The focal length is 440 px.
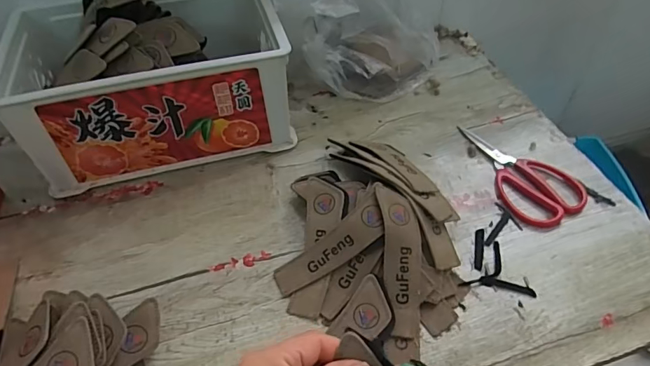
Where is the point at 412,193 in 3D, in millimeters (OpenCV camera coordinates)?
(100, 12, 506)

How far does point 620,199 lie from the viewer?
55.6 centimetres

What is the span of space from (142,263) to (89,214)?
0.386 ft

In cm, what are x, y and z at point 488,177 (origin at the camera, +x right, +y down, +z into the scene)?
(21.7, -0.7, 59.0)

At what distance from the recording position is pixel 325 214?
507 mm

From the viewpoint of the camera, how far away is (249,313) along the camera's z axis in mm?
468

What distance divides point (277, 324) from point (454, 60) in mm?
557

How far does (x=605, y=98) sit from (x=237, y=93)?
131.3 cm

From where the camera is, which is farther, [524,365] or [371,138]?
[371,138]

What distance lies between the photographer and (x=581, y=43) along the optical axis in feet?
3.672

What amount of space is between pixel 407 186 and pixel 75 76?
0.404 m

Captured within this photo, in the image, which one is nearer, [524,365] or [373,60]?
[524,365]

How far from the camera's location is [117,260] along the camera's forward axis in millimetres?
516

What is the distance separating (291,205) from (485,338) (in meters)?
0.270

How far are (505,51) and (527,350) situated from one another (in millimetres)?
1013

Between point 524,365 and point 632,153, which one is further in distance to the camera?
point 632,153

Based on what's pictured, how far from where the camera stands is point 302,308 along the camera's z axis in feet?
1.528

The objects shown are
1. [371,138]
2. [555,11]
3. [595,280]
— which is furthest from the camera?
[555,11]

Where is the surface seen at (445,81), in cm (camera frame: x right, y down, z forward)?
(20.0, -16.9, 74.0)

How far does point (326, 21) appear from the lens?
0.667 m

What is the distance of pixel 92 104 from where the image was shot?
0.516 meters

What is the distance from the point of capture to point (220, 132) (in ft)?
1.956

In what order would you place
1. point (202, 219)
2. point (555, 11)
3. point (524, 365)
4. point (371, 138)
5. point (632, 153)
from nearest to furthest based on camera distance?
point (524, 365) → point (202, 219) → point (371, 138) → point (555, 11) → point (632, 153)
